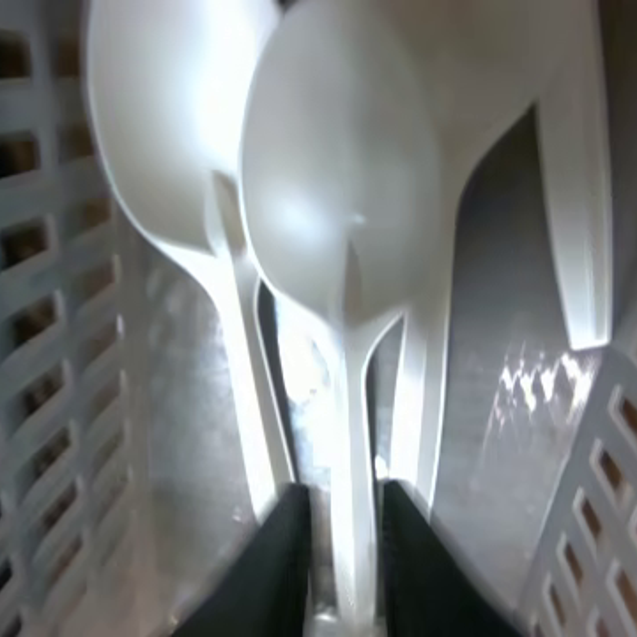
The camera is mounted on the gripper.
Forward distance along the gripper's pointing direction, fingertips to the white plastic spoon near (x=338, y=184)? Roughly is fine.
2 cm

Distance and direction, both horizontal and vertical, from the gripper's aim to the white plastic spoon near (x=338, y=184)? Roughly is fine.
right 0 cm, up 5 cm

